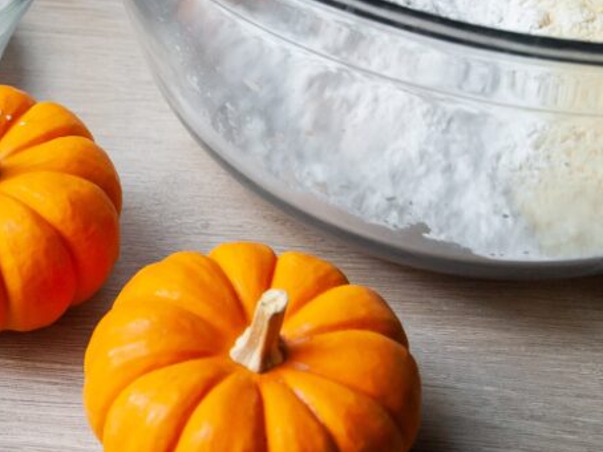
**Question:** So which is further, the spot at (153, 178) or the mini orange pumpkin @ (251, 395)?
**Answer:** the spot at (153, 178)

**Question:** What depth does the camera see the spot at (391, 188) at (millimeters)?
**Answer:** around 486 mm

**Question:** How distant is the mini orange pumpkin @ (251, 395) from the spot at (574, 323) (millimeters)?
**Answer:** around 118 mm

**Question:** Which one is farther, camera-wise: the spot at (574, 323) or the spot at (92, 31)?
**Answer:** the spot at (92, 31)

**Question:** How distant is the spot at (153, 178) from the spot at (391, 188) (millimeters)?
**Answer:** around 81 mm

